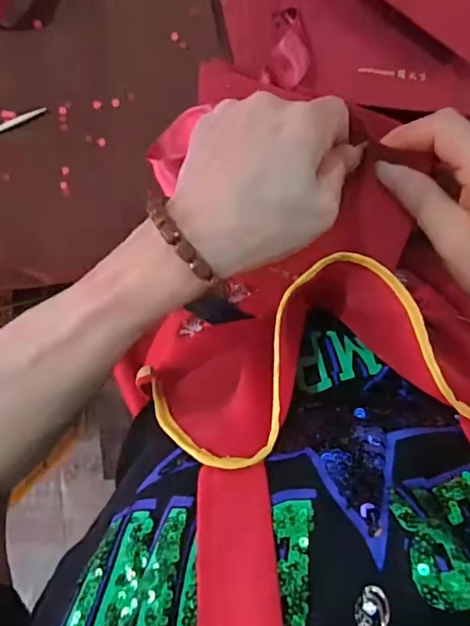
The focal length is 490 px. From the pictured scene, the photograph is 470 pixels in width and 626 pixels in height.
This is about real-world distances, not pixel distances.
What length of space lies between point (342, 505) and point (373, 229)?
0.556ft

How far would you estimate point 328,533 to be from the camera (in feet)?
0.534

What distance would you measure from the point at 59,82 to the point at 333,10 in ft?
0.623

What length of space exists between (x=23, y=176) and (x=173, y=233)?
0.207 m

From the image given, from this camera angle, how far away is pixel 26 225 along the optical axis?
0.360 meters

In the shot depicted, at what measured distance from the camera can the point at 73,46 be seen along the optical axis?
346 millimetres

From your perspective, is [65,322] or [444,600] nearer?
[444,600]

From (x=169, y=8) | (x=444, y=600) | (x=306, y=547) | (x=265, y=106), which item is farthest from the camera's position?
(x=169, y=8)

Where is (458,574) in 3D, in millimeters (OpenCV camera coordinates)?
(67, 77, 141)

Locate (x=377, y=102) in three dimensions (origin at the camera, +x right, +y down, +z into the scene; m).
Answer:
(0.085, -0.124, 0.281)

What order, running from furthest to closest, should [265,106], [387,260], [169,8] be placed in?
[169,8] → [387,260] → [265,106]

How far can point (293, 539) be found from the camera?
0.539ft

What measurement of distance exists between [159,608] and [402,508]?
82mm

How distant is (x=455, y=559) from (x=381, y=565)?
0.073 feet

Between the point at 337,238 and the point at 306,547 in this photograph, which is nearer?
the point at 306,547

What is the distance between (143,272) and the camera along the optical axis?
21.3 cm

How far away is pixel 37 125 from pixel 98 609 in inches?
12.16

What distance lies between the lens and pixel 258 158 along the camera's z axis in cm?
20.9

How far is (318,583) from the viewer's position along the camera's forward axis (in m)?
0.151

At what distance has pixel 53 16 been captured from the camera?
0.343m

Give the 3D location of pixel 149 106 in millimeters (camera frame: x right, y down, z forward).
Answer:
(-57, -143, 347)

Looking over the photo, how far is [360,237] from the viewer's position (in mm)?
288

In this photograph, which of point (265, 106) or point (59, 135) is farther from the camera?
point (59, 135)
